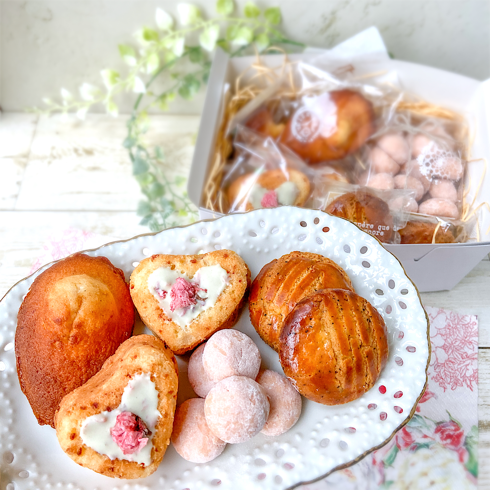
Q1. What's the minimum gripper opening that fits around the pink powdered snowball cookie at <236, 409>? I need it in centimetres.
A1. 2.5

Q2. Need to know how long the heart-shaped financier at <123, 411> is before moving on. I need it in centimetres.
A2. 5.8

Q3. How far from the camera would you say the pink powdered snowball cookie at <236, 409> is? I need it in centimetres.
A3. 25.8

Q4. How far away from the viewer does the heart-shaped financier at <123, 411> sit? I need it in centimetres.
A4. 26.0

